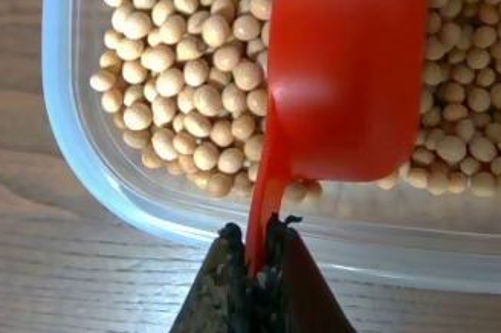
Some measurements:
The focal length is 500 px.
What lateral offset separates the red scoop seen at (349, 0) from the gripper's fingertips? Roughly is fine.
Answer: right by 2 cm
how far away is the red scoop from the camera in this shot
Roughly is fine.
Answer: about 10 cm
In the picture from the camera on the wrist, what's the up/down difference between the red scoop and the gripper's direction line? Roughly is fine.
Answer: up by 5 cm
